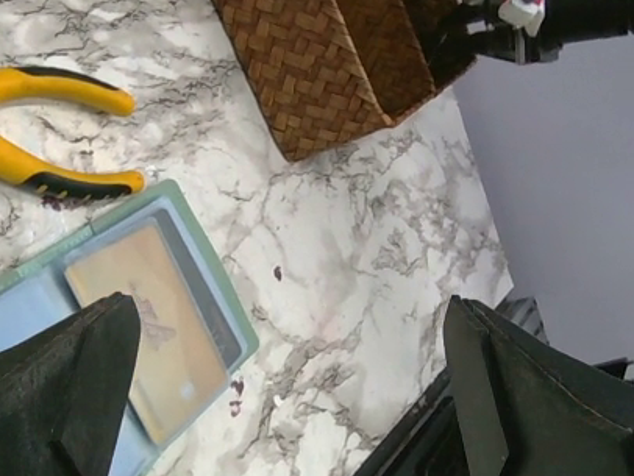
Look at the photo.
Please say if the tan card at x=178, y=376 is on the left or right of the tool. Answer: left
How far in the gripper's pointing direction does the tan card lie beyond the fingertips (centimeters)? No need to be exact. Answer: roughly 5 cm
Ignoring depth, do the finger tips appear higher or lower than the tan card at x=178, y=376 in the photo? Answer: higher
